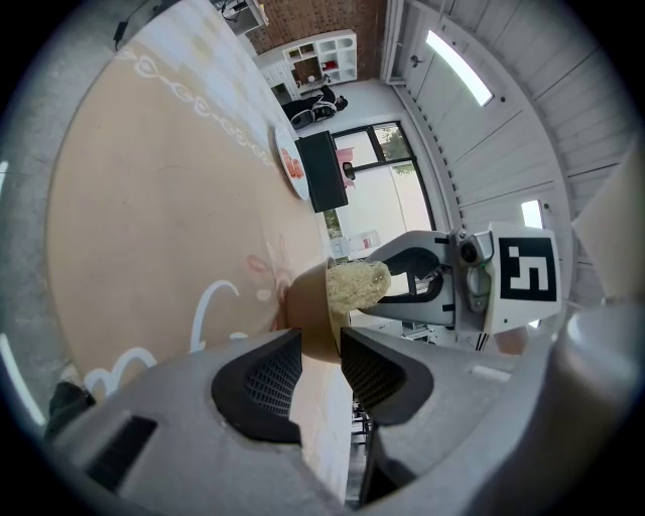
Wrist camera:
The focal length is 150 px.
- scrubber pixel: [356, 285]
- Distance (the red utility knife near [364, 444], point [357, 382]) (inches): No red utility knife visible
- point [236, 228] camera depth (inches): 4
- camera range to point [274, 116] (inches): 9
